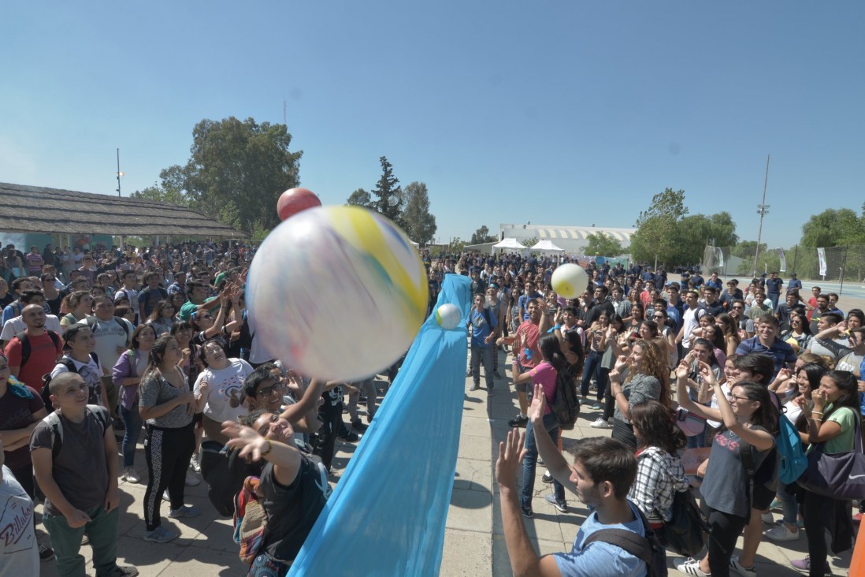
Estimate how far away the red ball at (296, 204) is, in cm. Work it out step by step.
Edge pixels: (277, 213), (318, 196)
True size ≈ 35.1 cm
Size in pixels = sqrt((318 - 277)^2 + (213 - 196)^2) = 44 px
Focal length ≈ 460 px
Distance = focal length * true size / size in pixels = 460 * 35.1 / 44 = 367.0 cm
